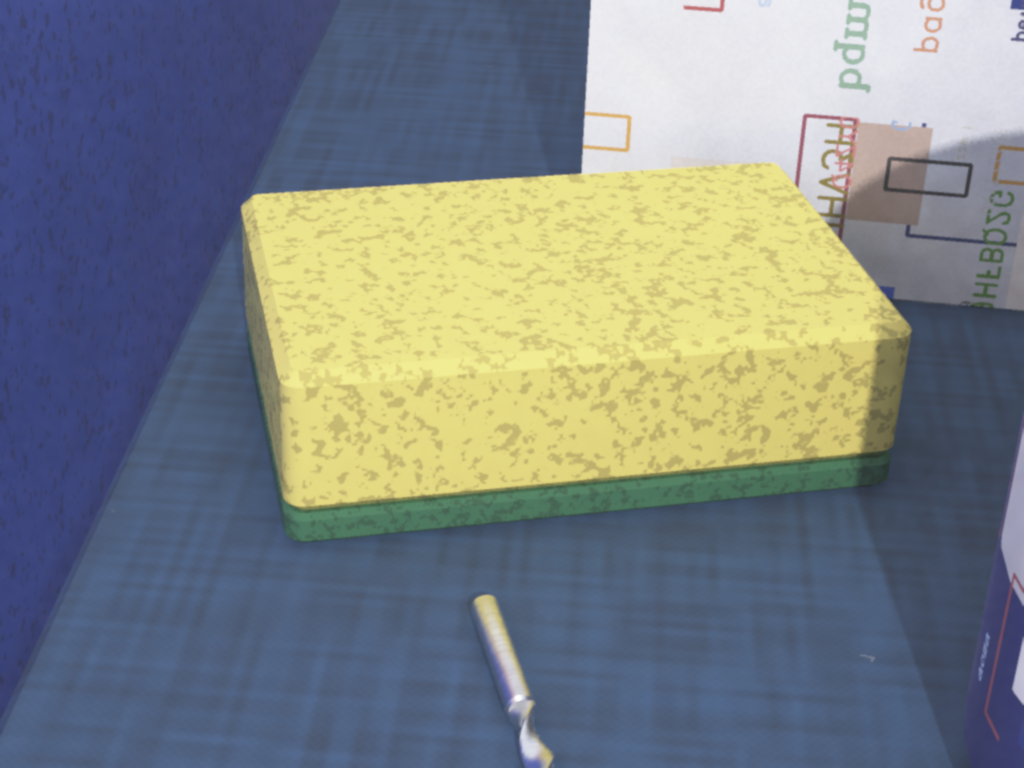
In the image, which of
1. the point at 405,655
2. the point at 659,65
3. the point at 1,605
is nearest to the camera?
the point at 405,655

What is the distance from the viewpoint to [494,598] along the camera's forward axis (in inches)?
11.73

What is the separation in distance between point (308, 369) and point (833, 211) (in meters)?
0.136

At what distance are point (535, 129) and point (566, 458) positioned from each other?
0.556ft

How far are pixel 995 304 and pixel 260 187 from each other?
16.7 centimetres

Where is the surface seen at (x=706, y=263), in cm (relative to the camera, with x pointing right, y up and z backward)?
(3.5, 2.2, -33.7)

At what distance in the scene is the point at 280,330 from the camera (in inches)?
12.28

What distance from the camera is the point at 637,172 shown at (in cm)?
37.0

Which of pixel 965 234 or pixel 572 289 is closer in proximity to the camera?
pixel 572 289

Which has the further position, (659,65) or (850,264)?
(659,65)

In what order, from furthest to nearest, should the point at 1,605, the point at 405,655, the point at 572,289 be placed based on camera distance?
the point at 1,605
the point at 572,289
the point at 405,655

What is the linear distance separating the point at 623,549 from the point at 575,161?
0.158m

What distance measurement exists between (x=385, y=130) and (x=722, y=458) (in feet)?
0.569

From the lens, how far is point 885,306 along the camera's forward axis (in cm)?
32.5

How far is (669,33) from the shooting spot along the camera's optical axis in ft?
1.226

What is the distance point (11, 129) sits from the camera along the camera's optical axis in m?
0.691

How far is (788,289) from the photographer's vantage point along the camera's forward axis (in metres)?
0.330

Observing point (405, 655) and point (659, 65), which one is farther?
point (659, 65)

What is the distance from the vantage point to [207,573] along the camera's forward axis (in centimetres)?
30.8

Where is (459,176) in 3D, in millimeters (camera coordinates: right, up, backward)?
(-12, 49, -444)

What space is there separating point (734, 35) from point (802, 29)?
0.52 inches

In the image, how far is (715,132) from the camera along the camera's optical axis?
383 millimetres

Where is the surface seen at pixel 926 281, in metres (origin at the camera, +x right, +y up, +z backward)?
(0.086, 0.021, -0.393)
